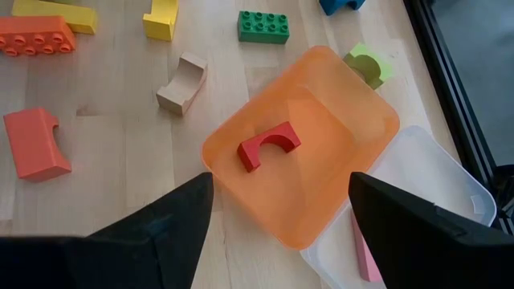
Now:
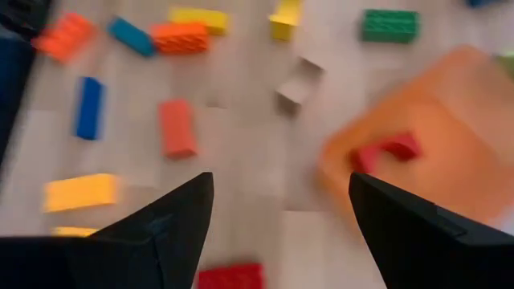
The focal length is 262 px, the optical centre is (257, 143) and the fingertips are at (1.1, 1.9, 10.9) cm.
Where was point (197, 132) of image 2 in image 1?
[67, 147]
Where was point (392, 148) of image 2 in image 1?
[275, 141]
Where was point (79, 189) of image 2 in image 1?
out of view
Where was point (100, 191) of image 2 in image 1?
out of view
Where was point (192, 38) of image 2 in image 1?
[49, 37]
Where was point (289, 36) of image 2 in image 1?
[170, 36]
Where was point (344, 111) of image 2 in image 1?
[229, 109]
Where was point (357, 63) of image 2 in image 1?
[237, 62]
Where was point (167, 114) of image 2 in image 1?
[20, 127]
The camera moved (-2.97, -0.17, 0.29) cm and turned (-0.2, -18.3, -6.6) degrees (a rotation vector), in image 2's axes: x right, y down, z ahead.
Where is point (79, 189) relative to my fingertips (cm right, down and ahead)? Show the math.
Same point in image 1: out of view, so can't triangulate
Estimated depth ≈ 27.4 cm
Right of the camera ≈ -18.8 cm
Down from the camera ≈ 4.9 cm
From the fingertips = (right, down, depth) - fingertips = (-18.8, 4.9, 27.4) - (1.1, 1.9, 10.9) = (-19.9, 3.0, 16.5) cm
Would closing now pinch that exact spot? no
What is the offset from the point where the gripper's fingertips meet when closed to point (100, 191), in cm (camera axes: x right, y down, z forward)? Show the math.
Same point in image 1: out of view, so can't triangulate
Estimated depth ≈ 27.4 cm
Right of the camera = (x - centre x) × depth / focal length = (100 - 257) × 27.4 / 262 = -16.4 cm
Down from the camera = (y - centre y) × depth / focal length = (191 - 143) × 27.4 / 262 = 5.0 cm
From the fingertips = (right, down, depth) - fingertips = (-16.4, 5.0, 27.4) - (1.1, 1.9, 10.9) = (-17.5, 3.1, 16.5) cm
Would closing now pinch that exact spot? no
